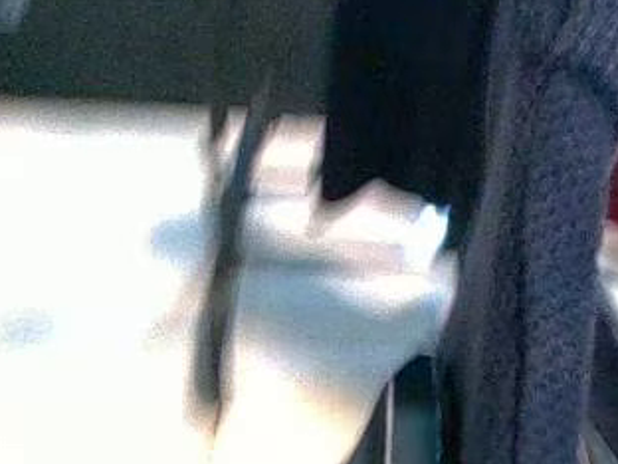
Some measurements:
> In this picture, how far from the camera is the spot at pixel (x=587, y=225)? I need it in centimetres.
6.4 centimetres, roughly.
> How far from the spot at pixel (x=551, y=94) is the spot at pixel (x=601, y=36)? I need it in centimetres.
Approximately 0.6 centimetres.
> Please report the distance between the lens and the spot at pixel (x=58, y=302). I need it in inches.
Depth: 39.4 inches.
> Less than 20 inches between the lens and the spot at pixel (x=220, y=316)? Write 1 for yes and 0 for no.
0
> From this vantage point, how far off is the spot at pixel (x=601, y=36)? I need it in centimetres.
6.5 centimetres.
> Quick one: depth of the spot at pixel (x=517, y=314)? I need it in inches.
Depth: 2.5 inches.
